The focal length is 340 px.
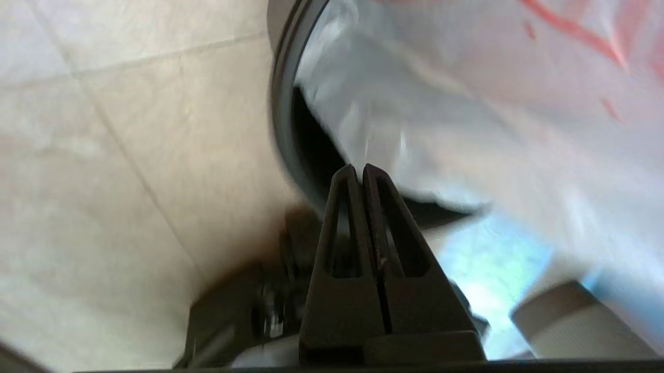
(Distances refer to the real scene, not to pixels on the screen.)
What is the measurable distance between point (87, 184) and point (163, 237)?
0.505ft

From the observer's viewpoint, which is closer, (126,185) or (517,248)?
(126,185)

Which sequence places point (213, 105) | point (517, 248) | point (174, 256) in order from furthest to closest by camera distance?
point (517, 248)
point (174, 256)
point (213, 105)

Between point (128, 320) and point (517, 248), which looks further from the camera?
point (517, 248)

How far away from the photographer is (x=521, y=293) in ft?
3.54

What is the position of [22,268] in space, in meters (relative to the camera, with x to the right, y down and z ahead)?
(-0.521, 0.132, 0.565)

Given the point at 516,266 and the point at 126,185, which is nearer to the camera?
the point at 126,185

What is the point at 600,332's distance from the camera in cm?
94.4

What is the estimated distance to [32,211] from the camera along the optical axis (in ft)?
1.64

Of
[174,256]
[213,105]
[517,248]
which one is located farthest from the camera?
[517,248]

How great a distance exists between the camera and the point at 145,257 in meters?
0.62

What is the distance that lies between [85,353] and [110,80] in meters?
0.60

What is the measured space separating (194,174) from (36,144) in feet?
0.65

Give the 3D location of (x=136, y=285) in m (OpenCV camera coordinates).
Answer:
(-0.381, 0.186, 0.652)

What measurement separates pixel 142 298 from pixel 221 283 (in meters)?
0.16

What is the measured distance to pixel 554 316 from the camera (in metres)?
1.03

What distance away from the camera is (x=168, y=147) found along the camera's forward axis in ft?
1.65

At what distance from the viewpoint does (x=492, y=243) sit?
937 mm

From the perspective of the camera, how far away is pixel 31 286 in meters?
0.59

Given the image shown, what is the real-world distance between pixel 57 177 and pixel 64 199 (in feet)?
0.14

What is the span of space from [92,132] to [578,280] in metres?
1.33

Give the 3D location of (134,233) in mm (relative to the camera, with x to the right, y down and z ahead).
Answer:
(-346, 75, 587)

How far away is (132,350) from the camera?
27.93 inches
